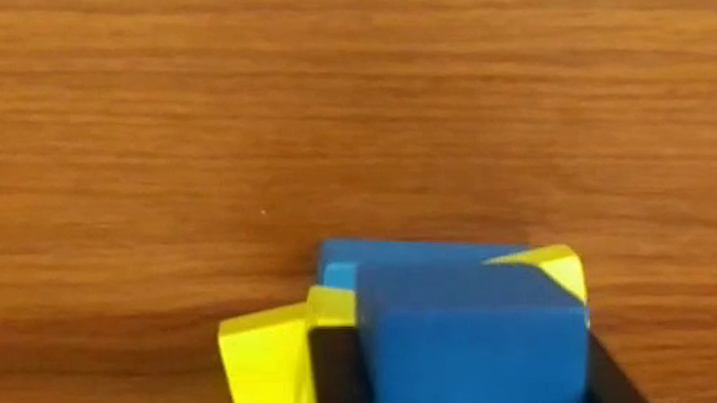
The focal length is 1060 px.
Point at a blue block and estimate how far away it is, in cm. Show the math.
Position in the image: (473, 331)
Edges: (373, 389), (584, 389)
Apparent span = 584 − 373 = 211 px
Actual span ≈ 3.0 cm
Depth = focal length × actual span ÷ apparent span = 1060 × 3.0 ÷ 211 = 15.1 cm
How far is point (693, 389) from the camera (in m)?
0.32
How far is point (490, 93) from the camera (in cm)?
29.2
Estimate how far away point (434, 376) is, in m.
0.15
